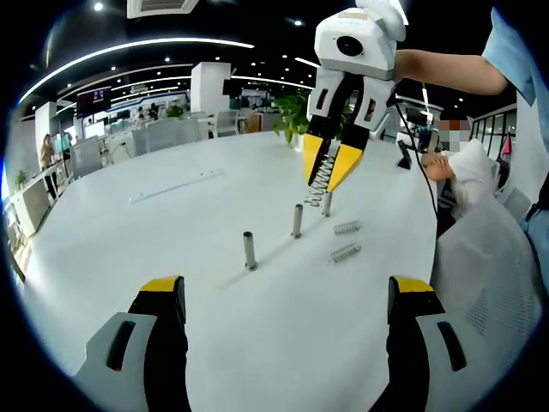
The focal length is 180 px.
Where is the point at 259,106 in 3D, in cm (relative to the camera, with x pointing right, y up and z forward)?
(-77.3, 327.1, 567.3)

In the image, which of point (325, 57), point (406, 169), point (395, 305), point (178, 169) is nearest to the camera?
point (395, 305)

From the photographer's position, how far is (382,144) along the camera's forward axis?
1293 millimetres

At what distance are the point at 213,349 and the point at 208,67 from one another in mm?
6340

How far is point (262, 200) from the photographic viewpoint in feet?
1.31

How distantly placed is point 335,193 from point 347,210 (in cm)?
8.1

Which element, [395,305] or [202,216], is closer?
[395,305]

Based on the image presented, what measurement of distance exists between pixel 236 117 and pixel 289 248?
3467 mm

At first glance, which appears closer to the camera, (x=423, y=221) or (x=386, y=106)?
(x=386, y=106)

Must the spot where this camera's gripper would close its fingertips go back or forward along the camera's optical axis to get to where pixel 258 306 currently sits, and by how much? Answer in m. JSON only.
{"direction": "forward", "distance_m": 0.068}

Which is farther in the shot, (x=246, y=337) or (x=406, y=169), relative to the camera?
(x=406, y=169)

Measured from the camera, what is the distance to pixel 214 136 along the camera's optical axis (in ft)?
9.46

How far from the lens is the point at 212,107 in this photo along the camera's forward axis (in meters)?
4.79

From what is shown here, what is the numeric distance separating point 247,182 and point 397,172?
2.055ft

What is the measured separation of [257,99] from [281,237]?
6.47 metres

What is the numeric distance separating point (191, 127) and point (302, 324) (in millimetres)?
1160

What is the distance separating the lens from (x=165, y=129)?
33.79 inches

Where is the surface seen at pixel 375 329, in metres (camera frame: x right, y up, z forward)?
(0.108, -0.147, 0.149)

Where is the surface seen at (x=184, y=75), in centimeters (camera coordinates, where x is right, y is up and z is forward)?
(-339.9, 438.9, 456.2)

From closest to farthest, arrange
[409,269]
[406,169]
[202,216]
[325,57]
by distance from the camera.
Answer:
[325,57], [409,269], [202,216], [406,169]

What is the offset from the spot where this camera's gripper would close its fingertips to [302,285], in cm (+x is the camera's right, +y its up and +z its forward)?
(2.3, -4.9, 9.8)

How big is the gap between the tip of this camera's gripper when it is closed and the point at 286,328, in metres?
0.09

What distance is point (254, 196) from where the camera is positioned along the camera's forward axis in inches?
16.24

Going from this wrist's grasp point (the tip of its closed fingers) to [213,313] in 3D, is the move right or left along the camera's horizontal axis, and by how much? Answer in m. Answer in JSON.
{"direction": "left", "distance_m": 0.082}

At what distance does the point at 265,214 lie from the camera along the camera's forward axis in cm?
35.4

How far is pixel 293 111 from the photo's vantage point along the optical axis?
68.3cm

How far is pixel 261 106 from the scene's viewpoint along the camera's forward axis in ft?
18.74
